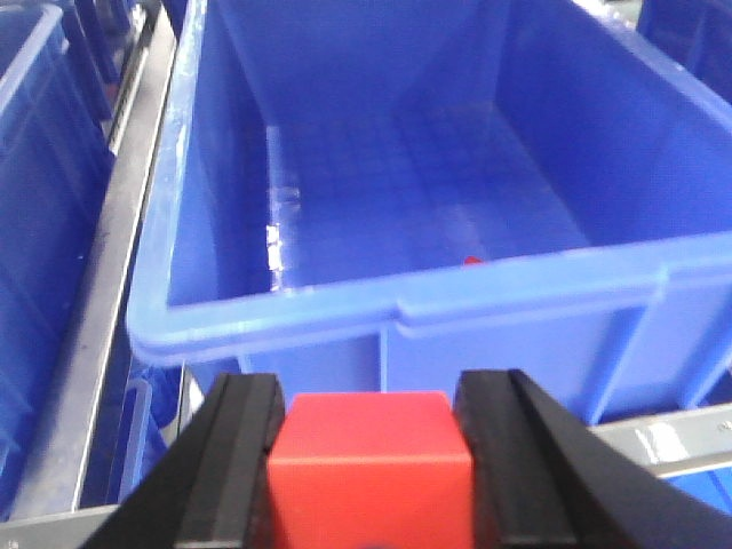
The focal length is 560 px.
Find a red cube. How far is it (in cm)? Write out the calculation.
Pixel: (370, 469)
Opposite edges: (268, 470), (471, 470)
Apparent size = 471 - 268 = 203 px
Physical size ≈ 3.1 cm
Depth = focal length * physical size / apparent size = 560 * 3.1 / 203 = 8.6 cm
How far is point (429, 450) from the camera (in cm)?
9.0
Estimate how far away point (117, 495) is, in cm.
36.5
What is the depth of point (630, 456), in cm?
39.3
